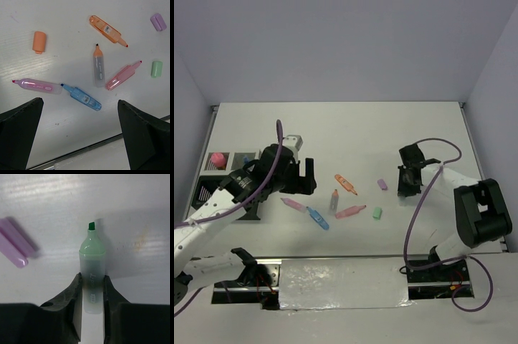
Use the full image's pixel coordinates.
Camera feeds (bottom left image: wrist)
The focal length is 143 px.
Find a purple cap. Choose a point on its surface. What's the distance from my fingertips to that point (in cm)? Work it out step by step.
Where the fingertips would meet: pixel (93, 278), depth: about 14.9 cm
Purple cap: pixel (9, 246), depth: about 12.4 cm
Forward = object depth - fingertip depth = 12.4 - 14.9 = -2.5 cm
Right of the fingertips: about -7.4 cm
Down from the fingertips: about -3.1 cm
Distance = sqrt(forward^2 + right^2 + down^2) = sqrt((-2.5)^2 + (-7.4)^2 + (-3.1)^2) = 8.4 cm
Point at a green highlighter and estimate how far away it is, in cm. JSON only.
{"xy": [92, 272], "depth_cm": 13.2}
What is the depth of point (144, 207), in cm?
11.5
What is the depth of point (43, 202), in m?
0.12
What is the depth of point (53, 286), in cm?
16.4
